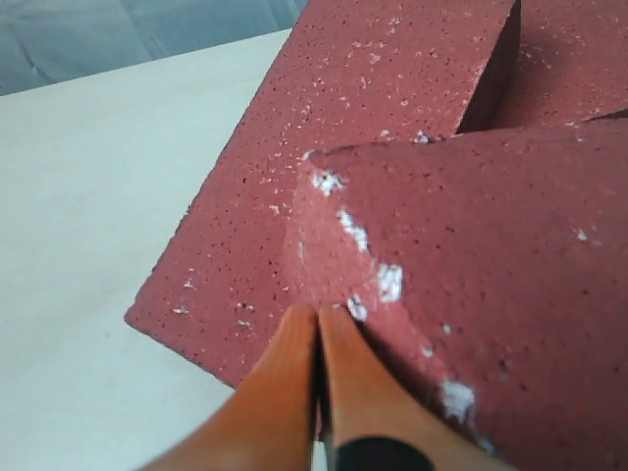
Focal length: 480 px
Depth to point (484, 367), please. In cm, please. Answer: roughly 8.9 centimetres
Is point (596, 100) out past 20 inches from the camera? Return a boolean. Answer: false
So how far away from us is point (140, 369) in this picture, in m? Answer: roughly 0.273 metres
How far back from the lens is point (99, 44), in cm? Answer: roughly 44.8 centimetres
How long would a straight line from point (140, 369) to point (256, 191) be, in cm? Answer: roughly 12.2 centimetres
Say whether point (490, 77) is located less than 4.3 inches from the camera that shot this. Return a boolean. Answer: false
